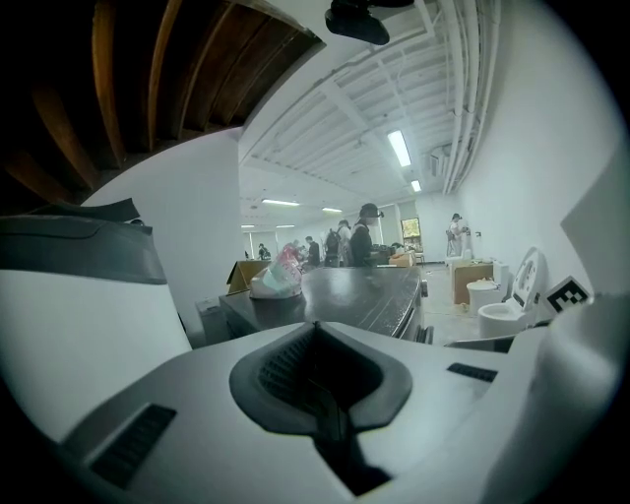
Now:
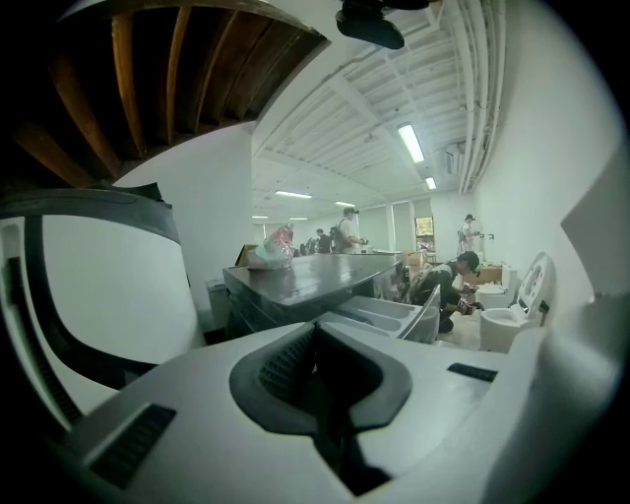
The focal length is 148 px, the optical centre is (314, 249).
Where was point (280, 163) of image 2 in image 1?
[266, 171]
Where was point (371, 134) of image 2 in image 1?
[360, 140]
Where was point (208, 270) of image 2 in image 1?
[197, 292]
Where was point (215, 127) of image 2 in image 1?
[199, 133]
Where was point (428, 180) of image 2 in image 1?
[414, 183]
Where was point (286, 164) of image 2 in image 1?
[273, 172]
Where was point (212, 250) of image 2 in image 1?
[199, 267]
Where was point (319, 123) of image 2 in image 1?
[307, 129]
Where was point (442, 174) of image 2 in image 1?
[427, 177]
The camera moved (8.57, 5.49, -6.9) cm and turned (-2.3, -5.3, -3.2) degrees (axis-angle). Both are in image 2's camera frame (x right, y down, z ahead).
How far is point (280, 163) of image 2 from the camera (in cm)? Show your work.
Match in image 1: (266, 171)
Lens distortion: too large to triangulate
Depth by eye ~ 248.3 cm
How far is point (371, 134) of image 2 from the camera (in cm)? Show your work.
Match in image 1: (360, 140)
Lens distortion: too large to triangulate
Depth by eye ~ 183.9 cm
